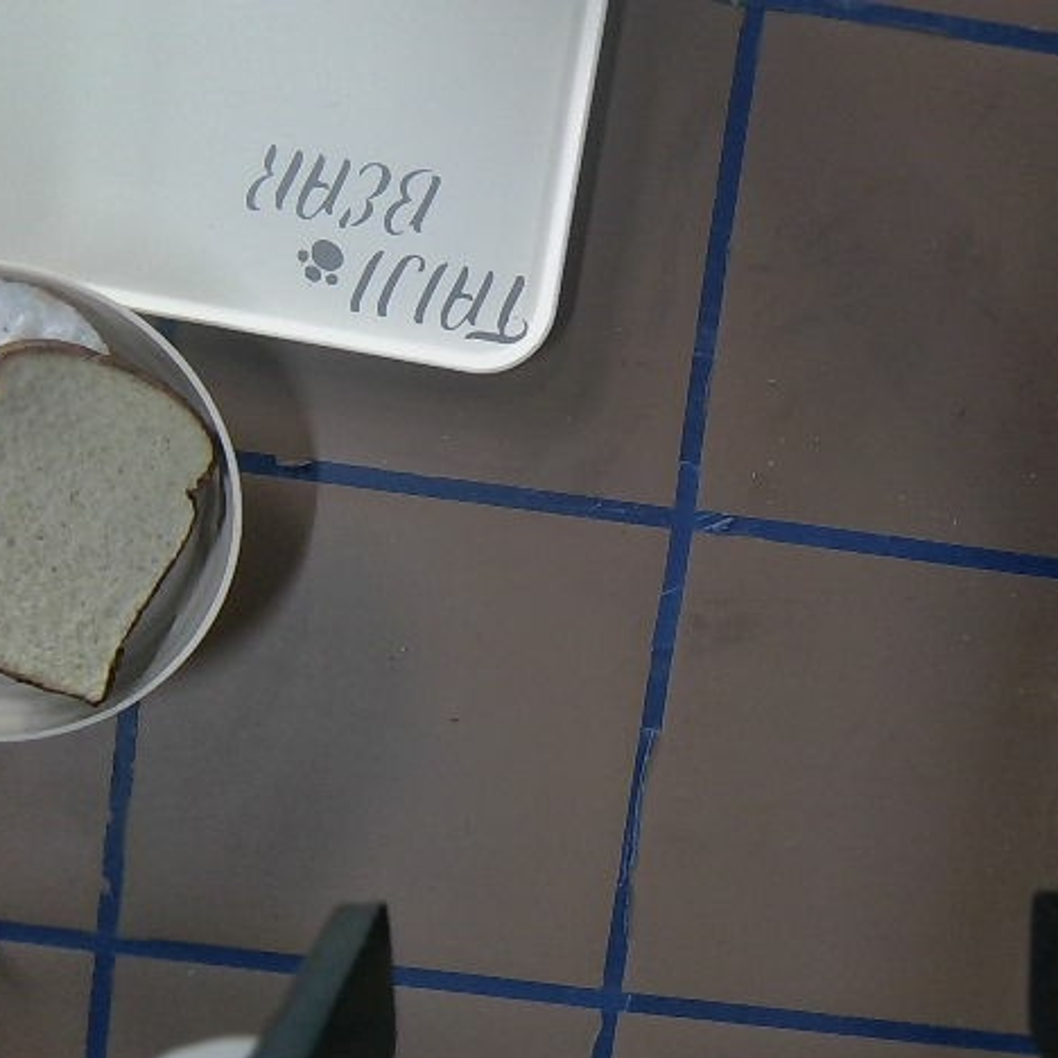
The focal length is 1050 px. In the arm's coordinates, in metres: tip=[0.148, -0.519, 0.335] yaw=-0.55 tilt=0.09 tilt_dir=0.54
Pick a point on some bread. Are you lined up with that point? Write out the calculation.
Bread: at (46, 487)
Going straight down, the gripper lands at: (626, 642)
Error right in the image ~ -0.227 m
Error up in the image ~ 0.077 m
Image right, in the arm's axes = (cos(yaw), sin(yaw)) = (cos(-0.55), sin(-0.55)) = (0.853, -0.523)
Image up, in the arm's axes = (-sin(yaw), cos(yaw)) = (0.523, 0.853)
Move = error right * image right + error up * image up = -0.227 * (0.853, -0.523) + 0.077 * (0.523, 0.853) = (-0.153, 0.184) m
Goal = tip + move = (0.148, -0.519) + (-0.153, 0.184) = (-0.005, -0.335) m
Distance to move = sqrt((-0.153)**2 + 0.184**2) = 0.239 m
Lined up (within 0.02 m)? 0.239 >= 0.02, so no
